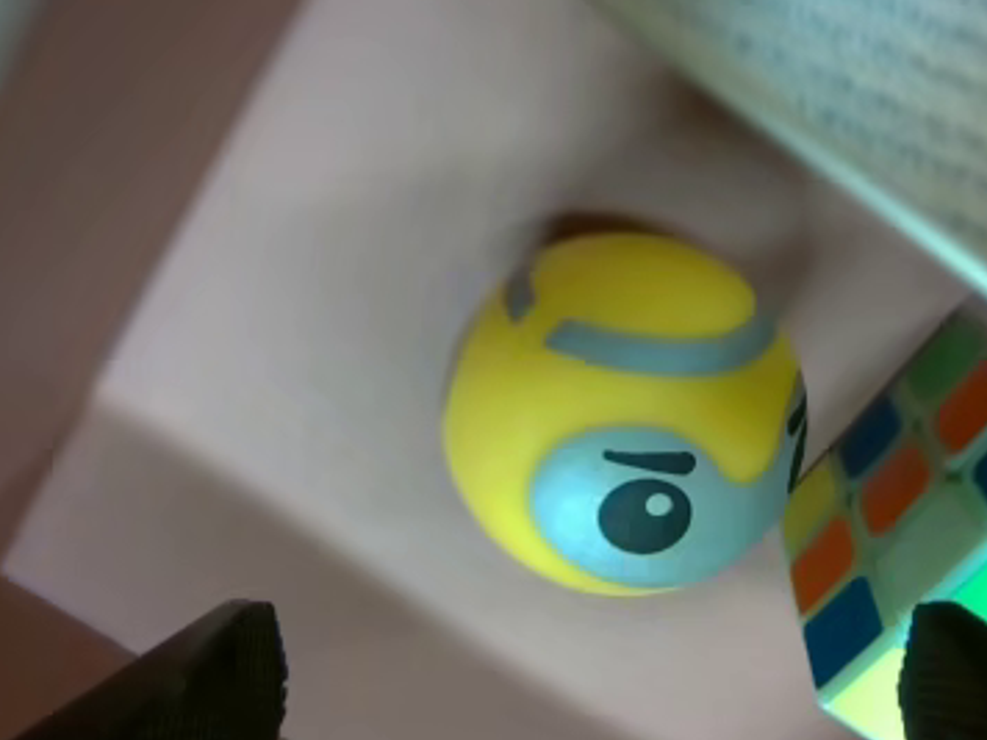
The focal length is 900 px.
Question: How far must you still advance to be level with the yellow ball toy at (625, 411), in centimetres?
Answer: Approx. 3.6 centimetres.

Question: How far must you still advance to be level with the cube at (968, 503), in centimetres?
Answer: Approx. 3.9 centimetres.

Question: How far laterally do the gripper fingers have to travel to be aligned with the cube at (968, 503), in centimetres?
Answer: About 5.8 centimetres to the right, I think.

